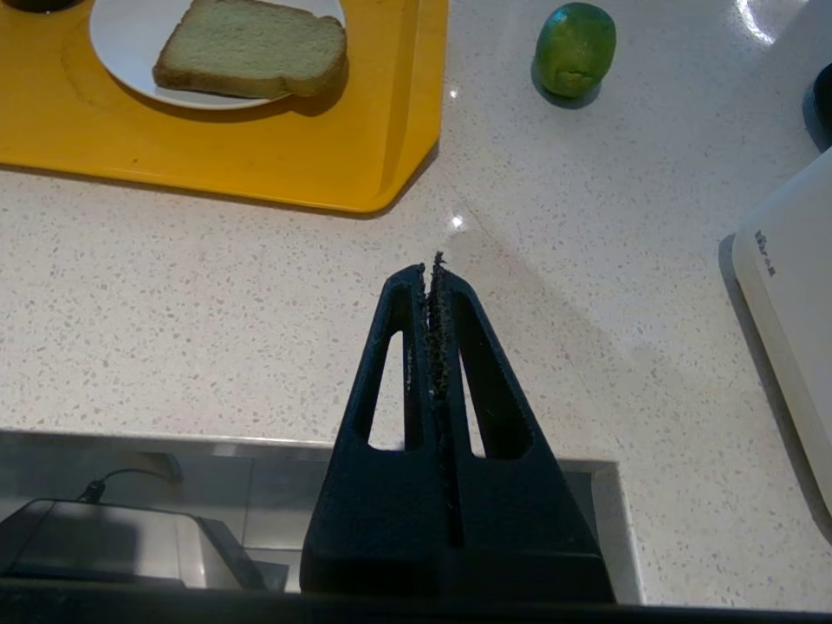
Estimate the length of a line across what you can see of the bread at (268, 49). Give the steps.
Physical size ≈ 13.7 cm
Edges: (169, 39), (344, 58)
Size in the image = √((344 - 169)² + (58 - 39)²) = 176 px
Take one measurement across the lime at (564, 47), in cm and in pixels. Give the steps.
Physical size ≈ 6.1 cm
Edges: (537, 40), (612, 59)
Size in the image = √((612 - 537)² + (59 - 40)²) = 77 px
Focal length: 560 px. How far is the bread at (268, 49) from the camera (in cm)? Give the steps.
Depth = focal length · physical size / size in the image = 560 · 13.7 / 176 = 43.6 cm
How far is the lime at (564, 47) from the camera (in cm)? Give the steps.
Depth = focal length · physical size / size in the image = 560 · 6.1 / 77 = 44.4 cm
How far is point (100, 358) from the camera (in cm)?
33.7
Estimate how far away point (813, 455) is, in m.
0.331
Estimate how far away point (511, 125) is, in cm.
46.2
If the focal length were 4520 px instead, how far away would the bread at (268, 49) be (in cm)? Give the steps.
Depth = focal length · physical size / size in the image = 4520 · 13.7 / 176 = 351.8 cm
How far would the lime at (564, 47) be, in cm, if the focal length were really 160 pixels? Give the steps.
Depth = focal length · physical size / size in the image = 160 · 6.1 / 77 = 12.7 cm
